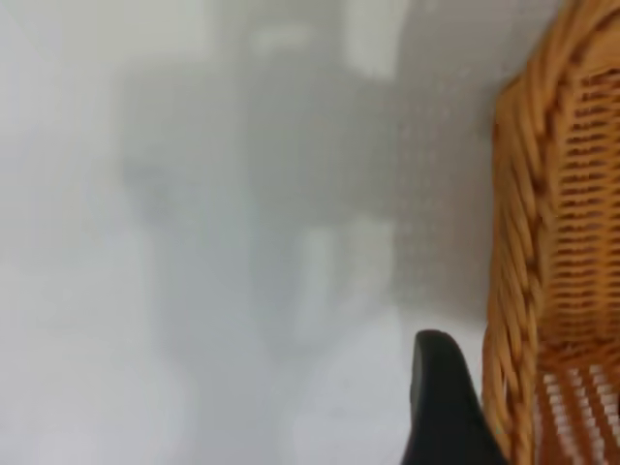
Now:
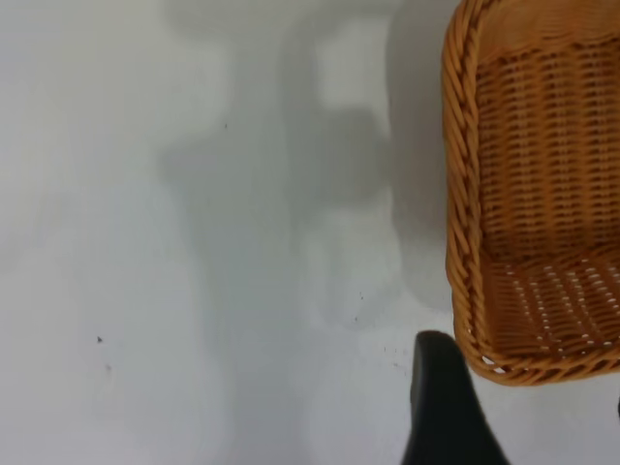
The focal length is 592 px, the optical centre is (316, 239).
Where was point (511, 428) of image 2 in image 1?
out of view
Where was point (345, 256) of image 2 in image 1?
[324, 329]
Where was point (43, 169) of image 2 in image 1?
out of view
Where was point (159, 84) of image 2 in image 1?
[63, 86]
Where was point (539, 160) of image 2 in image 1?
[596, 221]
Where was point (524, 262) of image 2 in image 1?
[561, 350]
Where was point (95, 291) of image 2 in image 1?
out of view
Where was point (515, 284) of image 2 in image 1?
[551, 385]
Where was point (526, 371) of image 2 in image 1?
out of view
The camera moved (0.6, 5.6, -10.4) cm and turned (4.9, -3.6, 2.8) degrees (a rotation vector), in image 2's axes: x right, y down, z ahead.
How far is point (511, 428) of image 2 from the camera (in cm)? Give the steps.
Match in image 1: out of view, so can't triangulate
Depth by eye ≈ 42.4 cm
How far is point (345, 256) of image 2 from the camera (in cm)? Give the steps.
Match in image 1: (324, 329)
Lens distortion: small
Without the rotation = (324, 329) rotated by (-4.9, 3.6, -2.8) degrees = (367, 381)
Shift in y = 381 − 256 = 125 px
Pixels from centre = 381 − 239 = 142 px
Depth = (focal length × move down − pixels from centre × move ahead) / shift = (592 × 5.6 − 142 × (-10.4)) / 125 = (3315.2 − (-1476.8)) / 125 = 4792 / 125 = 38.3 cm
